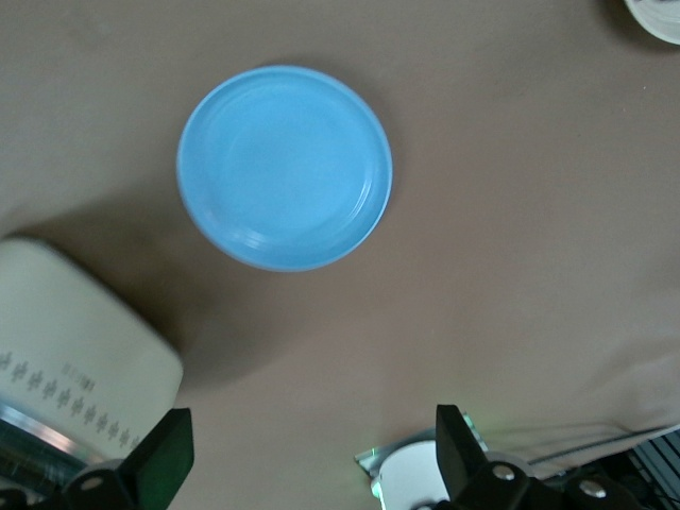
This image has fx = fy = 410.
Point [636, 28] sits 36.9 cm from the camera.
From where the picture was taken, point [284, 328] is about 51.3 cm away.
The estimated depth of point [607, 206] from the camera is 46.0 cm.
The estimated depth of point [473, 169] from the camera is 42.5 cm.
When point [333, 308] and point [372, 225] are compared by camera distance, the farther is point [333, 308].
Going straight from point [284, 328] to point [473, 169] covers 28.9 cm.
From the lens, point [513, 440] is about 67.2 cm away.
